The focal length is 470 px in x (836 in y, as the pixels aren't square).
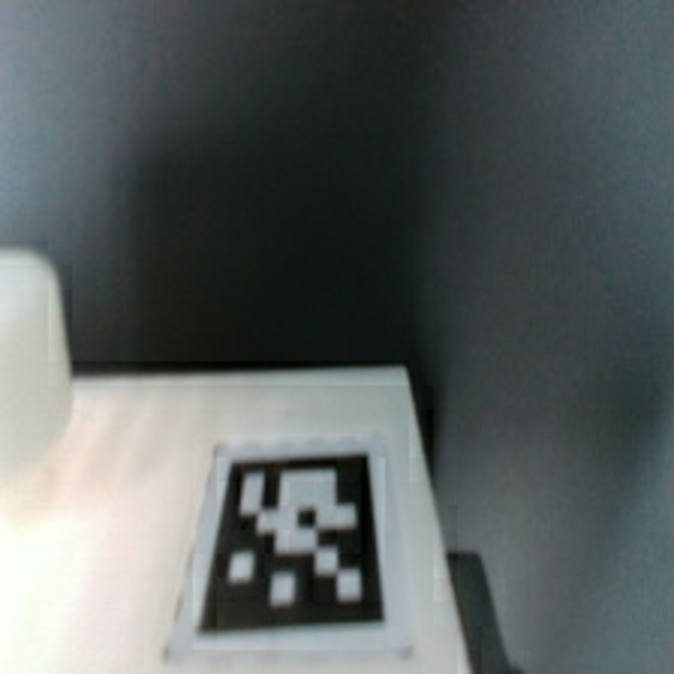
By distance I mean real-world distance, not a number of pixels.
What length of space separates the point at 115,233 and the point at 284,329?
29 millimetres

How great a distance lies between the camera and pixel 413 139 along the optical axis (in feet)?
0.25

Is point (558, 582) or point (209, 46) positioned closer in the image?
point (209, 46)

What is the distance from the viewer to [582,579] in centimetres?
9.5

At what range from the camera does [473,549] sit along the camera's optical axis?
9.3 centimetres

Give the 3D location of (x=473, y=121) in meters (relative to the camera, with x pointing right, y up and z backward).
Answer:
(0.021, 0.019, -0.076)

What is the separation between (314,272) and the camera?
80mm

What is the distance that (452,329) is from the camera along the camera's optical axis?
0.274ft

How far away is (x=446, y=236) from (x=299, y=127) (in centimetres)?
2.6

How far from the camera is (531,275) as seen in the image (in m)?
0.08

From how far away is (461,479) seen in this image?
0.09 m

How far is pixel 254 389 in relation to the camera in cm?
8.3

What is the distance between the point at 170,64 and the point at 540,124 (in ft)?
0.19

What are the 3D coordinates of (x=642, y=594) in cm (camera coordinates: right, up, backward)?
(6.1, -3.0, -9.7)

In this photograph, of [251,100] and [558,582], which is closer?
[251,100]

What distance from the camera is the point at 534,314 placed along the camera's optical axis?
0.274 ft

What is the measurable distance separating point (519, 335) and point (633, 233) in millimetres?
21

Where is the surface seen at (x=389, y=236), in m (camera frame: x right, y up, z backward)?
(0.008, 0.009, -0.080)
